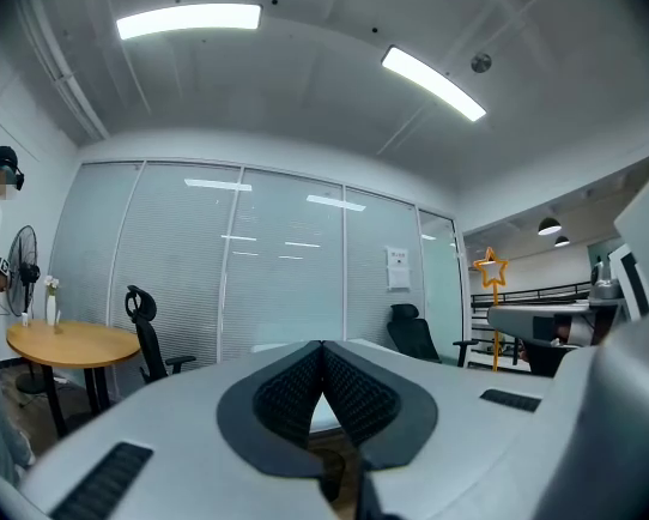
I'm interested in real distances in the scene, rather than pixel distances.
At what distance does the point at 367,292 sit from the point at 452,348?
1.785 meters

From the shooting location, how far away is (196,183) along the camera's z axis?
4.850 ft

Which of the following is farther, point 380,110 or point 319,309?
point 380,110

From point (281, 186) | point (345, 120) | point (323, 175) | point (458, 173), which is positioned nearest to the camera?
point (281, 186)

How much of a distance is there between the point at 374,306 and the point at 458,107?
226.8cm

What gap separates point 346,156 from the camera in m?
2.109

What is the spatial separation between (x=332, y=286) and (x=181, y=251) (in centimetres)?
142.4

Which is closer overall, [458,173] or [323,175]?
[323,175]

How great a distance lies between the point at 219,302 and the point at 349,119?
2.908 m

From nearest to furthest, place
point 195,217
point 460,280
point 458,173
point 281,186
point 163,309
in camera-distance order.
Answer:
1. point 163,309
2. point 195,217
3. point 281,186
4. point 460,280
5. point 458,173

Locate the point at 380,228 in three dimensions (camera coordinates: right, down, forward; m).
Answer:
(0.660, -0.374, 2.063)

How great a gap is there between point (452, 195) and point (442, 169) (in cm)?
55.8

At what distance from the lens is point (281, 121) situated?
1.895 metres

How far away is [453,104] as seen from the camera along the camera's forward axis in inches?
47.09

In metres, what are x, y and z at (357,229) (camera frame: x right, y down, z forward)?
(0.363, -0.337, 1.952)

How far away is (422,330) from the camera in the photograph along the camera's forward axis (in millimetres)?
1750

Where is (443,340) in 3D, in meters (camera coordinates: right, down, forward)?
(1.677, 1.164, 2.180)

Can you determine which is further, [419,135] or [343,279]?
[419,135]

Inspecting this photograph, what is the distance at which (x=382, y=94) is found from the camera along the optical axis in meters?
1.877

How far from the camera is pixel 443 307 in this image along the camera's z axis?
7.414 ft

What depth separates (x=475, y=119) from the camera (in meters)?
1.268

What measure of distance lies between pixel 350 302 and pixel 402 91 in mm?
2878

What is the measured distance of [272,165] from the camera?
1.758 meters
